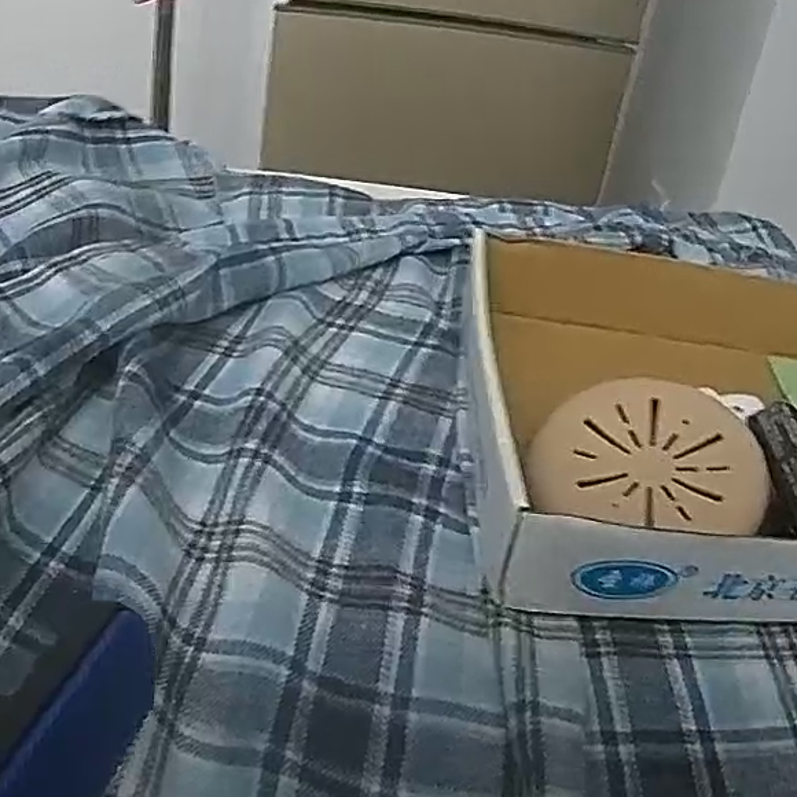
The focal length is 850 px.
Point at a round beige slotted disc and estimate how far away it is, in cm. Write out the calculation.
Position in the image: (634, 450)
Edges: (534, 439), (765, 466)
Span in pixels = √((765 − 534)² + (466 − 439)²) = 233 px
True span ≈ 7.9 cm
Distance from the camera = focal length × true span / span in pixels = 850 × 7.9 / 233 = 28.8 cm
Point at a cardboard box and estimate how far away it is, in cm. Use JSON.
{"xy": [558, 319], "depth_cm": 39.4}
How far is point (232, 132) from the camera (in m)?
1.595
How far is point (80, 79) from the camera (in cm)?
145.4
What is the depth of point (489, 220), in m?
0.453
